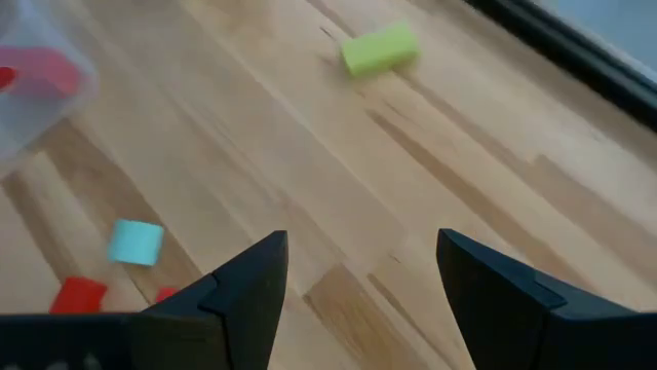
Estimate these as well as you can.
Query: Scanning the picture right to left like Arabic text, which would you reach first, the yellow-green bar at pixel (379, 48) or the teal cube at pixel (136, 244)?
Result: The yellow-green bar
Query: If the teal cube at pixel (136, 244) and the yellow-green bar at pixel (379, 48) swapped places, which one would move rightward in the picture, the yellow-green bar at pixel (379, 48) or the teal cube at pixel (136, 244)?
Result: The teal cube
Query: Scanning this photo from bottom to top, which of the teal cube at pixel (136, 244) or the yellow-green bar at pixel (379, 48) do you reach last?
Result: The yellow-green bar
